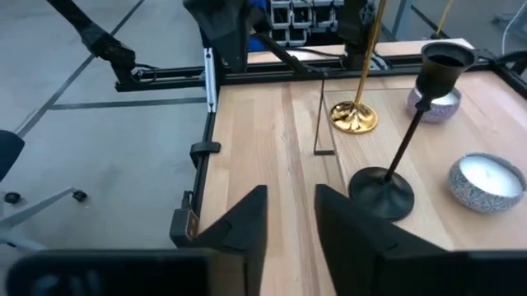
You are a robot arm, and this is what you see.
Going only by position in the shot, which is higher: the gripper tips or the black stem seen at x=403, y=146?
the black stem seen at x=403, y=146
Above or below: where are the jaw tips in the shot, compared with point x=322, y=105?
below
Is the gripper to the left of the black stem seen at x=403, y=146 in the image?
yep
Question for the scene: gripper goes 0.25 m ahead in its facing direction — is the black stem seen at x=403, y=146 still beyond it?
nope
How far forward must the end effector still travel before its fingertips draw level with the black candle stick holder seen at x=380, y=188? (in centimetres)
about 15 cm
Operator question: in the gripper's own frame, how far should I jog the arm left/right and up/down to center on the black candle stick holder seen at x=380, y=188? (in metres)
0.11 m to the right, 0.08 m down
